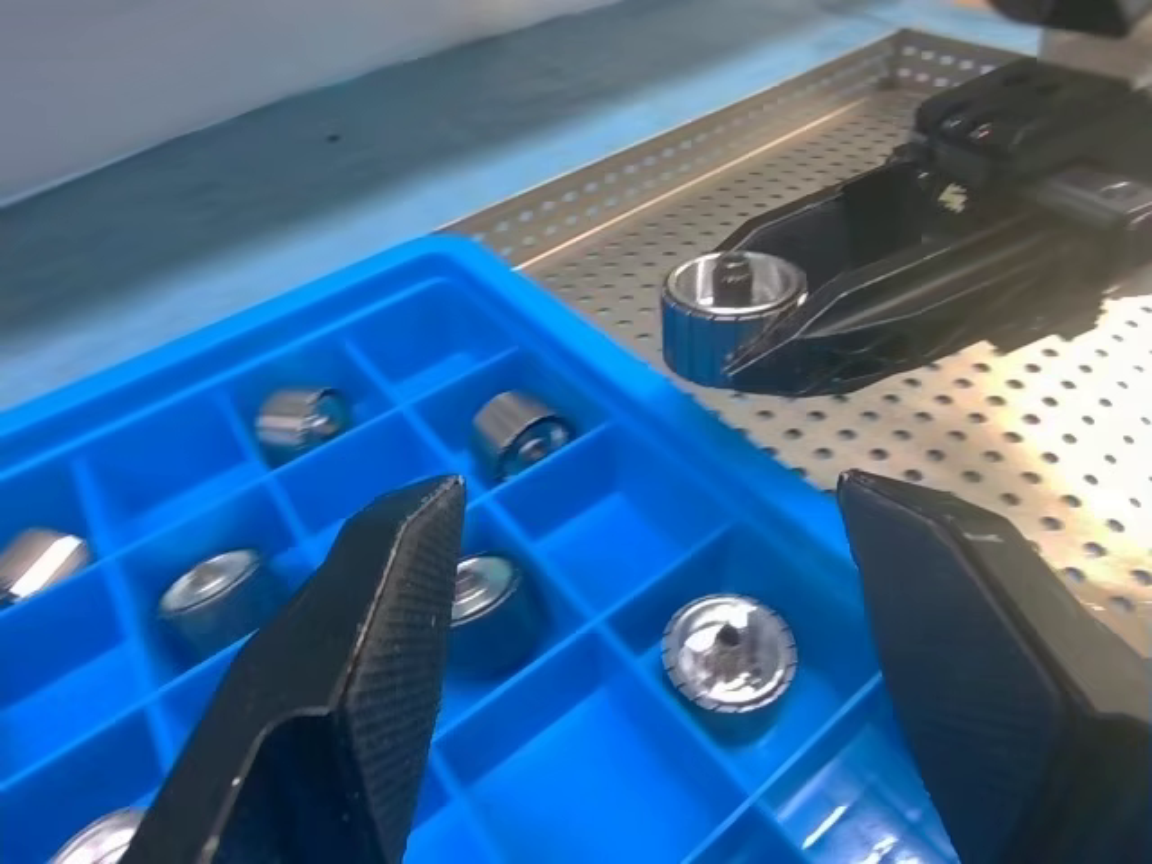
the shiny metal roller located at x=722, y=297 grip opening: 3.6 centimetres
